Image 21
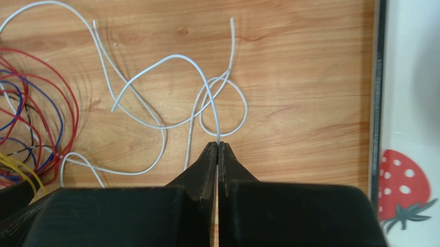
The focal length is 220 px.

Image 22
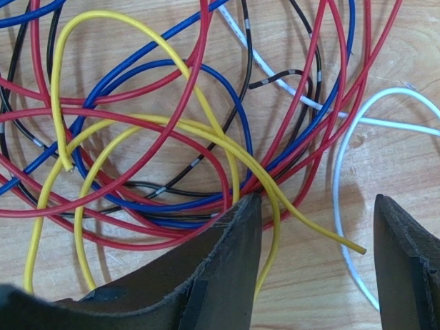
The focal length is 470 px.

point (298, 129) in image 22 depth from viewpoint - 153 mm
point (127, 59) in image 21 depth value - 201 mm
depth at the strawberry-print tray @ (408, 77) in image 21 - 178 mm
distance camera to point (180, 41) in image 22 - 150 mm
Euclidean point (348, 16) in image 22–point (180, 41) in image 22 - 56 mm
